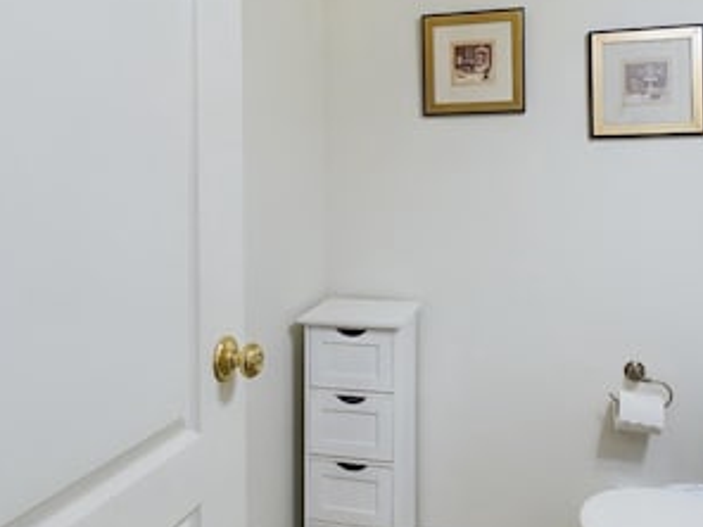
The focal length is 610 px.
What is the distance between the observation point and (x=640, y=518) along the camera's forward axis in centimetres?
141

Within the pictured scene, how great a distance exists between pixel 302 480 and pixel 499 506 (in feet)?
2.06

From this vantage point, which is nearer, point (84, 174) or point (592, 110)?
point (84, 174)

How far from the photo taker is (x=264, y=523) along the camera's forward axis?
169 centimetres

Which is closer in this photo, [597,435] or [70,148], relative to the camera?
[70,148]

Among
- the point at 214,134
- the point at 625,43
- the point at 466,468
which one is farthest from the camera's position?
the point at 466,468

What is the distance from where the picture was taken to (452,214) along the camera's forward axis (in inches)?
75.5

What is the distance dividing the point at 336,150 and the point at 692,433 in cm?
138

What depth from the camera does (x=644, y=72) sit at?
169cm

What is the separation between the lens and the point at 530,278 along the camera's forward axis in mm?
1872

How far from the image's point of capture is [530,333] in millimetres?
1889

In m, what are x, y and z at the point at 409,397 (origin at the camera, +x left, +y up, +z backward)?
(-0.19, -0.40, -1.89)

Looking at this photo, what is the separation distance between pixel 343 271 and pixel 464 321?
0.43 metres

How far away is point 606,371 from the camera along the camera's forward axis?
6.00ft

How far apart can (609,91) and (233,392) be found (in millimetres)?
1414

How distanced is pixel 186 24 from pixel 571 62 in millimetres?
1350

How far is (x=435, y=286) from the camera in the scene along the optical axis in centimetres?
196

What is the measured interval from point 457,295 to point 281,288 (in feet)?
1.88

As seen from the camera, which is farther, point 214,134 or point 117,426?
point 214,134

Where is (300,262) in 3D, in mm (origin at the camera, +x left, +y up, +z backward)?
(143, 13, -1864)

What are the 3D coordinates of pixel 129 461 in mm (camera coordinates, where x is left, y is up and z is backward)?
(245, -218, -730)

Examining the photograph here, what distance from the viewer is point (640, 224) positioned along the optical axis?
1.76m

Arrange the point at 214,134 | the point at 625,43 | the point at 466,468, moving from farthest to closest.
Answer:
1. the point at 466,468
2. the point at 625,43
3. the point at 214,134
